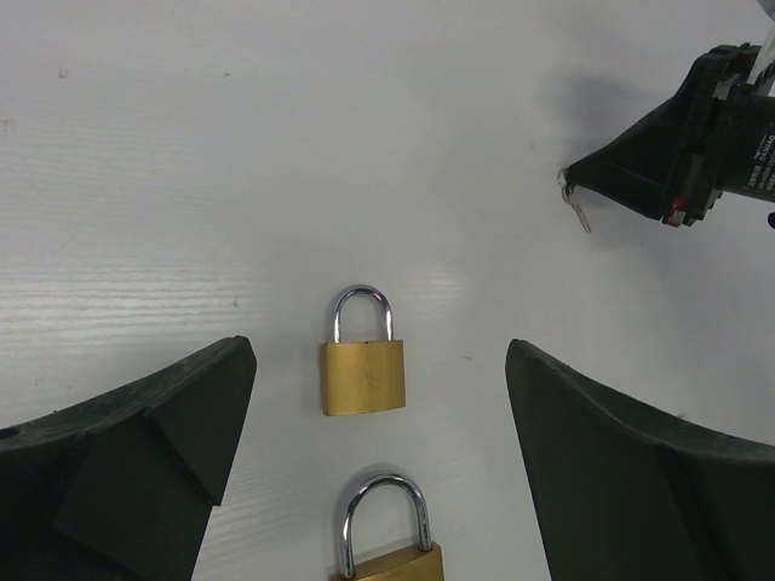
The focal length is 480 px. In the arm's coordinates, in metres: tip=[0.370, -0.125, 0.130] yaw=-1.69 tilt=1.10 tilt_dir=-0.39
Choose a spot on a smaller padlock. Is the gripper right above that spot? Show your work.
Smaller padlock: pixel (363, 369)
Going straight down, the gripper lands at: (282, 351)
Error right in the picture ≈ 0.042 m
Error up in the picture ≈ -0.009 m
Picture right, in the arm's axes = (cos(yaw), sin(yaw)) = (cos(-1.69), sin(-1.69)) = (-0.119, -0.993)
Picture up, in the arm's axes = (-sin(yaw), cos(yaw)) = (0.993, -0.119)
Move = error right × picture right + error up × picture up = 0.042 × (-0.119, -0.993) + (-0.009) × (0.993, -0.119) = (-0.014, -0.041) m
New position = tip + move = (0.370, -0.125) + (-0.014, -0.041) = (0.356, -0.166) m
Distance to move = √((-0.014)² + (-0.041)²) = 0.043 m
Lined up (within 0.02 m)? 0.043 ≥ 0.02, so no
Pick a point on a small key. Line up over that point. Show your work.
Small key: pixel (581, 213)
Going straight down, the gripper lands at: (282, 351)
Error right in the picture ≈ 0.234 m
Error up in the picture ≈ 0.113 m
Picture right, in the arm's axes = (cos(yaw), sin(yaw)) = (cos(-1.69), sin(-1.69)) = (-0.119, -0.993)
Picture up, in the arm's axes = (-sin(yaw), cos(yaw)) = (0.993, -0.119)
Move = error right × picture right + error up × picture up = 0.234 × (-0.119, -0.993) + 0.113 × (0.993, -0.119) = (0.084, -0.246) m
New position = tip + move = (0.370, -0.125) + (0.084, -0.246) = (0.454, -0.371) m
Distance to move = √(0.084² + (-0.246)²) = 0.260 m
Lined up before moving (within 0.02 m)? 0.260 ≥ 0.02, so no
